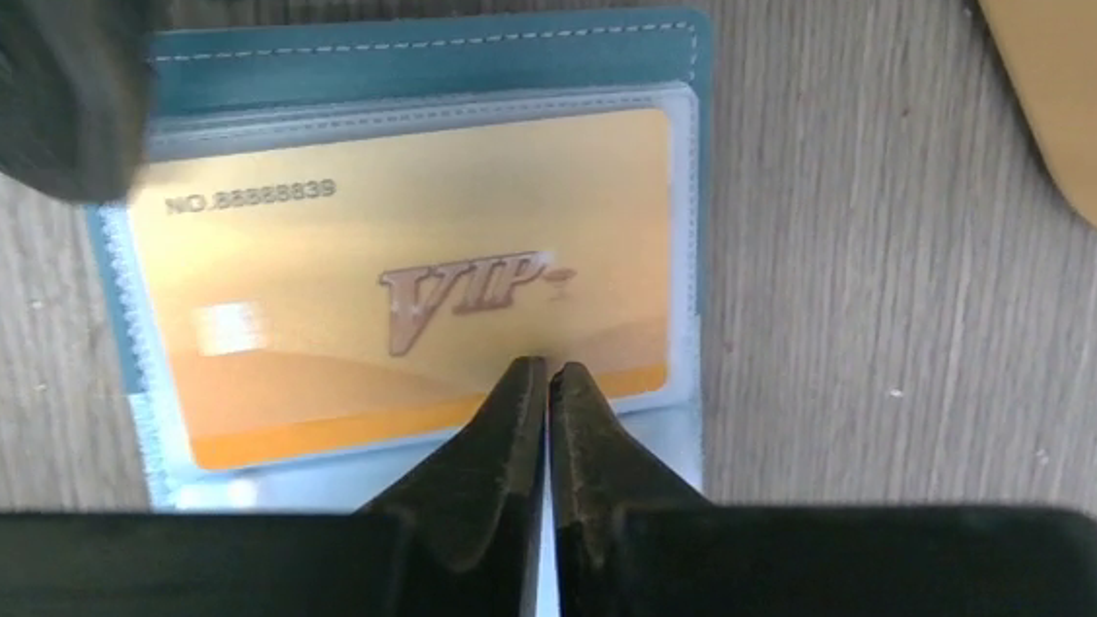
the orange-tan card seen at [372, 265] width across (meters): 0.051
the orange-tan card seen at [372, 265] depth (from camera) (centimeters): 13.6
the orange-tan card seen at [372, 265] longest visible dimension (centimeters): 8.5
